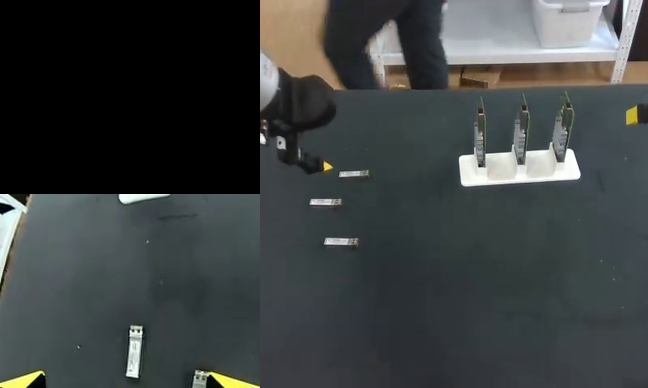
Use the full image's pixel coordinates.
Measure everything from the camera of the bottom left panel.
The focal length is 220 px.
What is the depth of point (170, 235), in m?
0.26
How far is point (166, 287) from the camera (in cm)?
24.3
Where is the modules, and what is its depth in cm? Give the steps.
Pixel: (135, 351)
Endpoints: (132, 378), (136, 326)
Span in pixels = √((136 - 132)² + (378 - 326)²) = 52 px
True span ≈ 5.8 cm
Distance = focal length · true span / span in pixels = 220 · 5.8 / 52 = 24.5 cm
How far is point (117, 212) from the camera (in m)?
0.30
